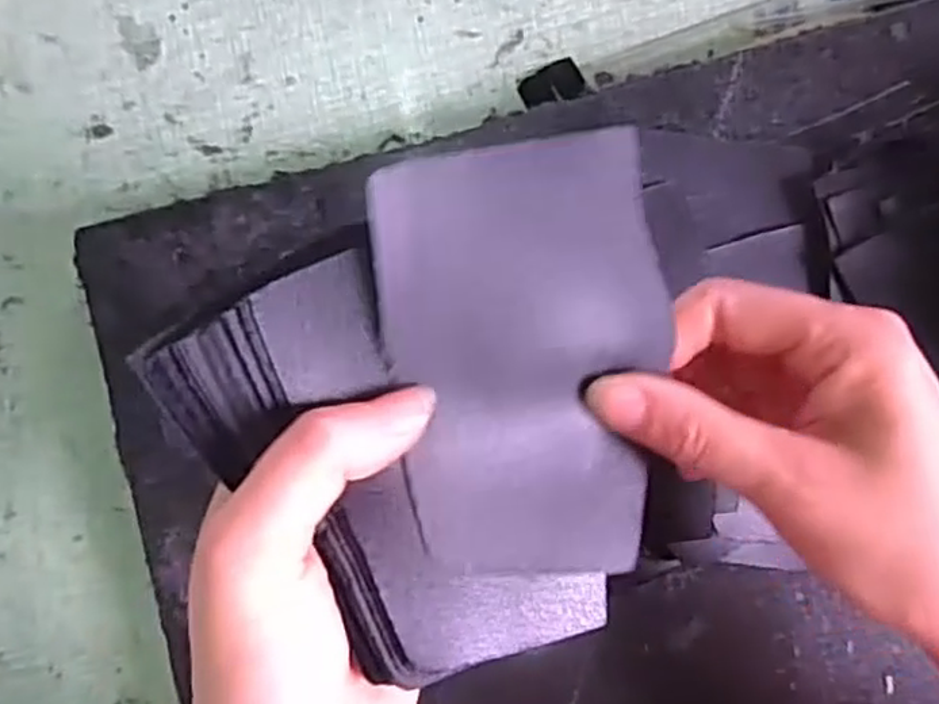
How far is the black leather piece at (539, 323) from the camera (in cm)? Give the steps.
Endpoints: (500, 144), (564, 574)
True span ≈ 11.4 cm
Apparent span = √((564 − 500)² + (574 − 144)²) = 435 px
Focal length ≈ 860 px
Distance = focal length × true span ÷ apparent span = 860 × 11.4 ÷ 435 = 22.5 cm
